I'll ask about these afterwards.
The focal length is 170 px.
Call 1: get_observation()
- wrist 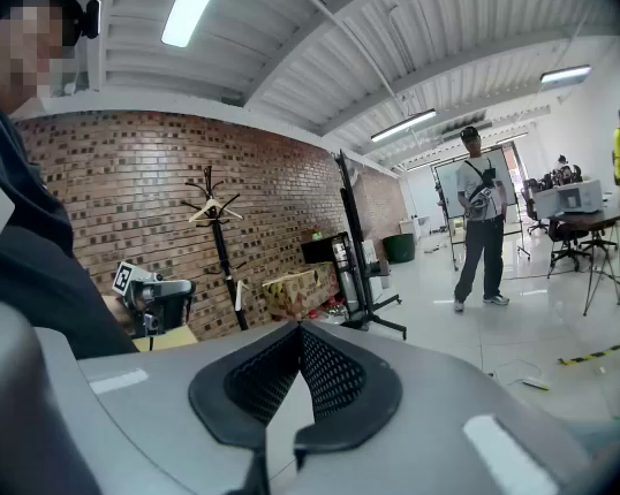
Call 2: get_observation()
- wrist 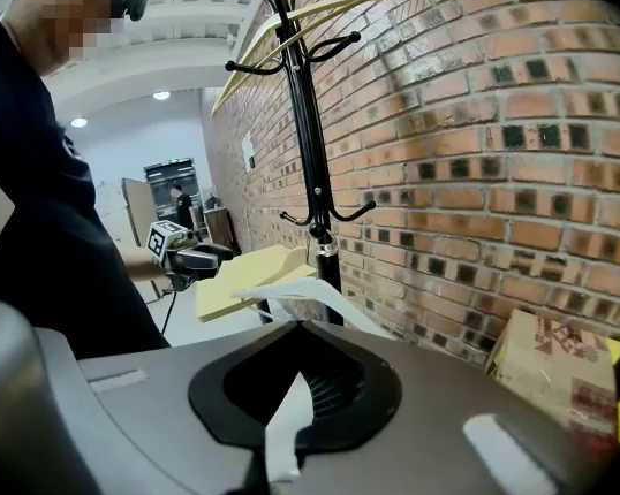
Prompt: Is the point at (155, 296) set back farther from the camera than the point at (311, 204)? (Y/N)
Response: Y.

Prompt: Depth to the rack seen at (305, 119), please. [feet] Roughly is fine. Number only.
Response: 1

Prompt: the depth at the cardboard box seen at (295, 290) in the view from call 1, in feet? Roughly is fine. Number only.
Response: 4

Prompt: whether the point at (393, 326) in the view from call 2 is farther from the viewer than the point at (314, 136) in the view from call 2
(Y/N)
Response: Y.

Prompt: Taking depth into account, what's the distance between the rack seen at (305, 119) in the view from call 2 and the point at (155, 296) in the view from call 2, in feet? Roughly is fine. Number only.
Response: 11

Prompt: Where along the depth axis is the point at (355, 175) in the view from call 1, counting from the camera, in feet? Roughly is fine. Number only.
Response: 5

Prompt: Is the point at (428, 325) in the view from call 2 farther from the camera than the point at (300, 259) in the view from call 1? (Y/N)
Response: N.

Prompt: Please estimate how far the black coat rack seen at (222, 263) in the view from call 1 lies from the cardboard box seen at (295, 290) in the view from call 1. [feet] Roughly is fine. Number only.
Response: 2

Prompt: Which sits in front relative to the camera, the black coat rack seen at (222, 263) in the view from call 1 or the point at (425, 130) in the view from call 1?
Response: black coat rack seen at (222, 263) in the view from call 1

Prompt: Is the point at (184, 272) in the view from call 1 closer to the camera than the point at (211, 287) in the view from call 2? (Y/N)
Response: N.

